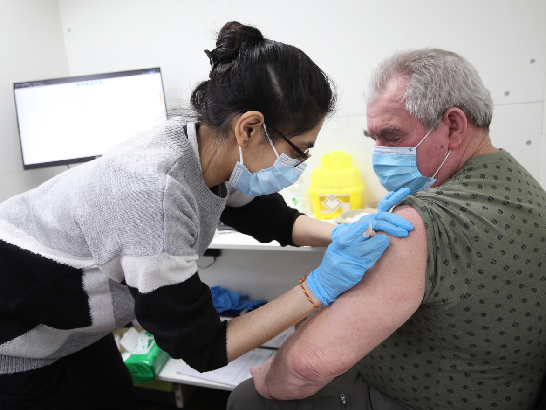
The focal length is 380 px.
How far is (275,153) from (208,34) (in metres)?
1.43

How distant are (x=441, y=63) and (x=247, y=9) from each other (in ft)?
4.51

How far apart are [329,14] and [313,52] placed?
193 millimetres

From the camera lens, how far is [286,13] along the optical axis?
6.65 ft

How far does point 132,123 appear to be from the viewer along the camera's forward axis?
216cm

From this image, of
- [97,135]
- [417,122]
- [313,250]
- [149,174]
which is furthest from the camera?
[97,135]

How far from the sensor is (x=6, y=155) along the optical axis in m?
2.12

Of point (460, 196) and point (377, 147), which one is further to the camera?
point (377, 147)

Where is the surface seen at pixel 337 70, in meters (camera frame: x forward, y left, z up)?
(2.03, -0.34, 0.71)

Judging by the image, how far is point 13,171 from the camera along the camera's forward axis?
2165 mm

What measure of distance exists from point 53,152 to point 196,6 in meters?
1.15

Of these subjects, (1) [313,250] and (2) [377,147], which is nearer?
(2) [377,147]

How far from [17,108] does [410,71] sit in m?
2.07

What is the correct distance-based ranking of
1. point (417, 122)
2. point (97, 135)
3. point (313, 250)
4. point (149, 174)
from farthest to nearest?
1. point (97, 135)
2. point (313, 250)
3. point (417, 122)
4. point (149, 174)

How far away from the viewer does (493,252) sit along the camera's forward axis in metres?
0.86

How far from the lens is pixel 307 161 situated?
2.16 metres

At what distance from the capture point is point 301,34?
204cm

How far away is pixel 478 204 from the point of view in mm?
896

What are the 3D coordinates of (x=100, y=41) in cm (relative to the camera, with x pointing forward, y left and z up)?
(238, 107, 102)

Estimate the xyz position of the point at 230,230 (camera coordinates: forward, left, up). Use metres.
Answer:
(2.01, 0.22, -0.13)

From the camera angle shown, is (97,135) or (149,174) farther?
(97,135)

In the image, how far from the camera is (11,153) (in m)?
2.15

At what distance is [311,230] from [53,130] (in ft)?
5.37
